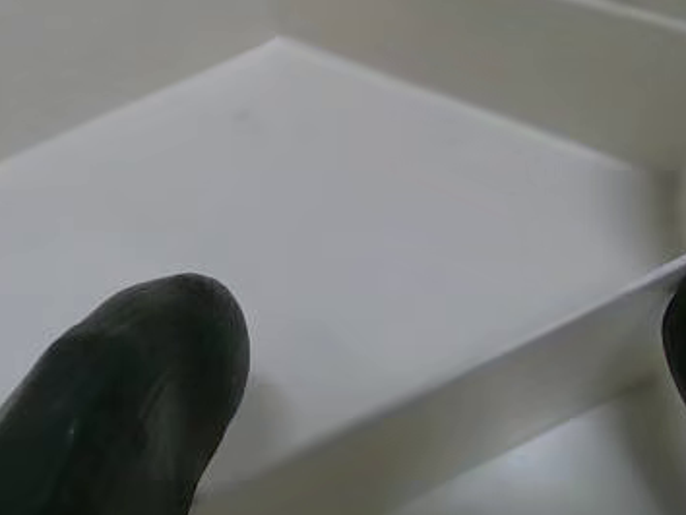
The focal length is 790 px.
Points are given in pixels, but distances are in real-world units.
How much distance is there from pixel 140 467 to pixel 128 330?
0.045ft

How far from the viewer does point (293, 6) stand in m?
0.180

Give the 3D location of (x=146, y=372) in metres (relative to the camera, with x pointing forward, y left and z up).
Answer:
(0.073, 0.018, -0.011)

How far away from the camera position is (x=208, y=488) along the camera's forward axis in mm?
92

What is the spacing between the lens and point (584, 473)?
0.110m

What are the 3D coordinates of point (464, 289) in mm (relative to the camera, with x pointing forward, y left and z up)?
(121, -19, -5)

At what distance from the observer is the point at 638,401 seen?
4.53 inches

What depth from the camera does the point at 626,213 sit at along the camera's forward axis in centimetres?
12.6

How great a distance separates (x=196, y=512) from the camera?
0.093 metres

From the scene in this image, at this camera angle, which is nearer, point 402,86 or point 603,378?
point 603,378

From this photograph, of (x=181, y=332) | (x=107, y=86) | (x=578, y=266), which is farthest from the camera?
(x=107, y=86)

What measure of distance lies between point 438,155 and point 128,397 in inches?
3.64

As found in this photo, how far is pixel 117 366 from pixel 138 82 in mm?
111

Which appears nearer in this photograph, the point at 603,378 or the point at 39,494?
the point at 39,494

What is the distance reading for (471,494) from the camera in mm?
110

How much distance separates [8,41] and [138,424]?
116 millimetres

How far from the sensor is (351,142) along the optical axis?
0.154 m

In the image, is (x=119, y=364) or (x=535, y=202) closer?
(x=119, y=364)

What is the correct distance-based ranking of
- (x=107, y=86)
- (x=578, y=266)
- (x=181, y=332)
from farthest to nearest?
(x=107, y=86) > (x=578, y=266) > (x=181, y=332)

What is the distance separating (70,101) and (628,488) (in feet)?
0.429

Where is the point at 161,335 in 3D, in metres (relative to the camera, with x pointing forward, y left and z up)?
(0.079, 0.018, -0.008)

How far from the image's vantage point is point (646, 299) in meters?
0.096

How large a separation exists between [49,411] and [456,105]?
0.117 metres
